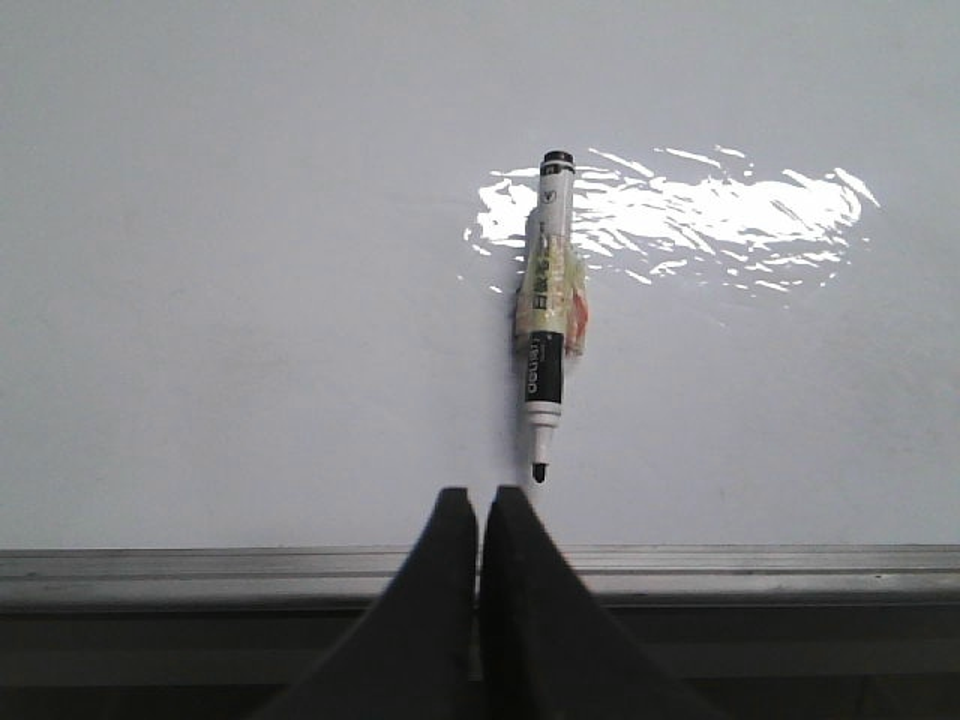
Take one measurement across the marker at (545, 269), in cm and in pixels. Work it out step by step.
Actual size ≈ 13.6 cm
Edges: (538, 482), (550, 152)
Size in pixels = √((550 - 538)² + (482 - 152)²) = 330 px
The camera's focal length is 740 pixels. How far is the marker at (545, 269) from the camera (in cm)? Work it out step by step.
Distance from the camera = focal length × actual size / size in pixels = 740 × 13.6 / 330 = 30.5 cm
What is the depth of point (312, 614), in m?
0.273
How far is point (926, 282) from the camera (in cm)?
33.6
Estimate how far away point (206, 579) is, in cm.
27.2
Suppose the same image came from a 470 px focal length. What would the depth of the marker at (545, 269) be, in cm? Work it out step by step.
Distance from the camera = focal length × actual size / size in pixels = 470 × 13.6 / 330 = 19.4 cm
